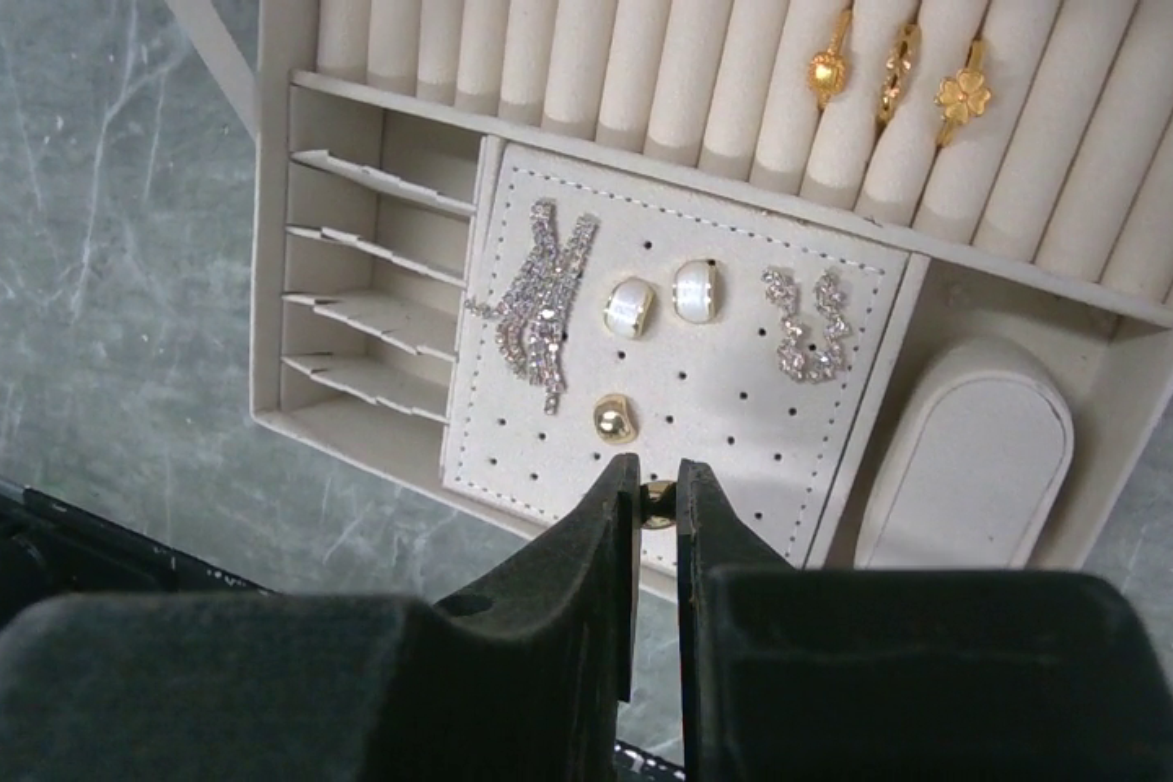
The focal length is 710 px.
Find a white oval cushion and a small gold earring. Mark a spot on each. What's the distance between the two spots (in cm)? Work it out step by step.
White oval cushion: at (966, 458), depth: about 15.0 cm
Small gold earring: at (657, 500), depth: about 14.3 cm
Gap across the image: about 6.6 cm
Depth gap = 15.0 - 14.3 = 0.7 cm
Straight-line distance = sqrt(gap across the image^2 + depth gap^2) = sqrt(6.6^2 + 0.7^2) = 6.6 cm
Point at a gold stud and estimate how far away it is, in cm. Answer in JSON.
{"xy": [613, 417], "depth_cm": 18.1}
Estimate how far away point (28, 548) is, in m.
0.393
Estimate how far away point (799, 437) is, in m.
0.169
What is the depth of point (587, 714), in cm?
7.8
